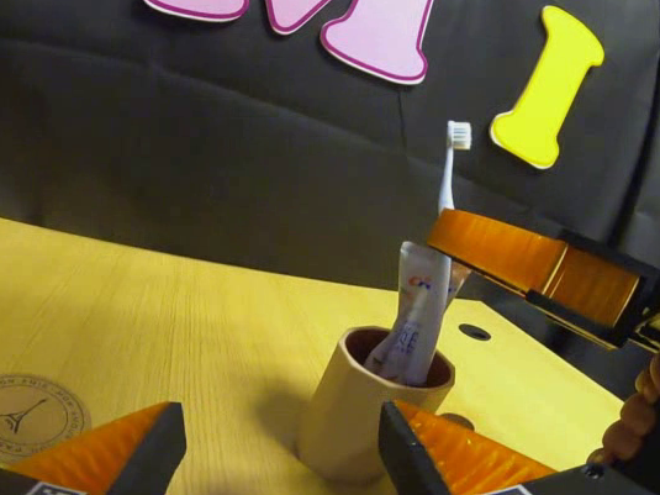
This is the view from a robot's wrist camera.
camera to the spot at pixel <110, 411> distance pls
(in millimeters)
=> It's about 212mm away.
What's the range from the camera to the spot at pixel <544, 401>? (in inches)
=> Roughly 16.2in from the viewpoint.
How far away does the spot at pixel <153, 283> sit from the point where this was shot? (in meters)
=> Maybe 0.397m.
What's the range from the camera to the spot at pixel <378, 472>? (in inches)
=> I'd estimate 8.9in.
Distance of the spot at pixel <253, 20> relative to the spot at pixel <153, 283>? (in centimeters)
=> Around 34.9cm.
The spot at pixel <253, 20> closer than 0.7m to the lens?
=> yes
